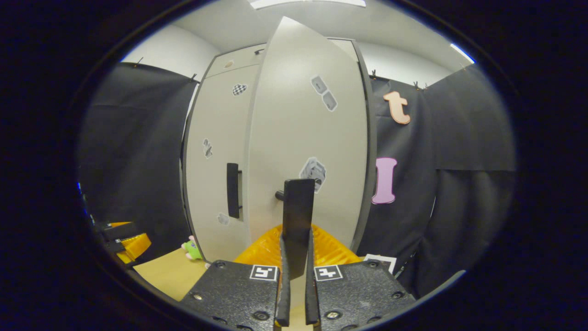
Identify whichever of pixel (359, 83) and pixel (234, 269) lies farther from the camera.
Pixel (359, 83).
Estimate the camera's range to pixel (367, 120). (Unit: centimeters)
13.7 centimeters.
Would pixel (280, 259) be farther from the viewpoint than pixel (290, 82)? Write 1 for yes and 0 for no.
0
